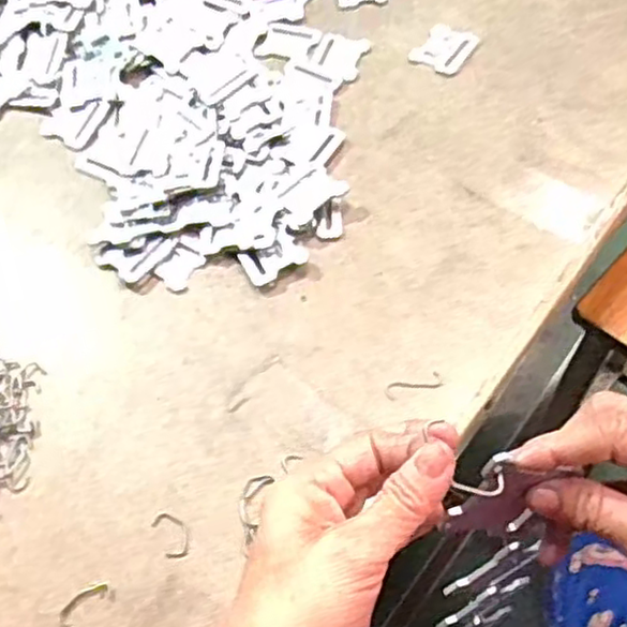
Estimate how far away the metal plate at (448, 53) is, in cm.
65.4
